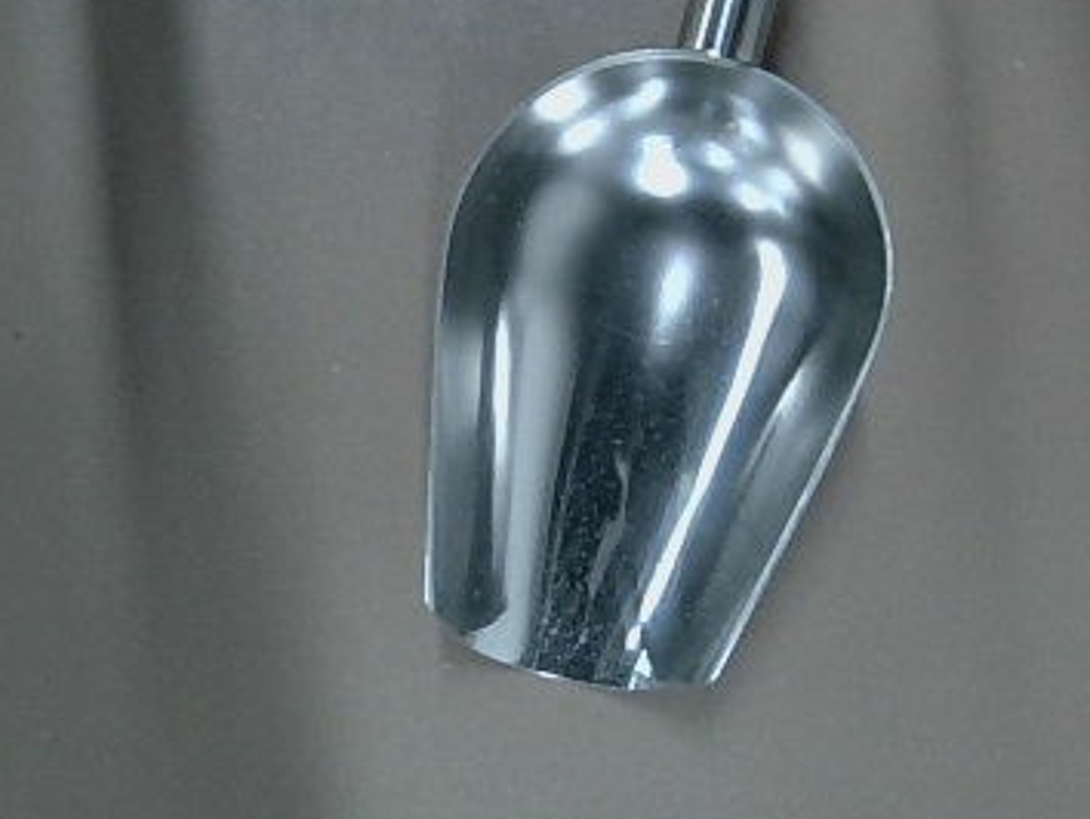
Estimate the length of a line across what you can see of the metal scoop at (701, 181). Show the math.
Real span ≈ 8.6 cm
Edge pixels: (486, 151), (883, 207)
Span in pixels = √((883 - 486)² + (207 - 151)²) = 401 px
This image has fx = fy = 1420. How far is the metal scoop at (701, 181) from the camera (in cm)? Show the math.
Distance = focal length · real span / span in pixels = 1420 · 8.6 / 401 = 30.5 cm
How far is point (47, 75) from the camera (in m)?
0.348
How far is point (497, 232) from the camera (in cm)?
31.1
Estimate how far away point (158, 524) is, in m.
0.346
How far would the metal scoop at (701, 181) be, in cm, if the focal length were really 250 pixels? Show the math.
Distance = focal length · real span / span in pixels = 250 · 8.6 / 401 = 5.4 cm
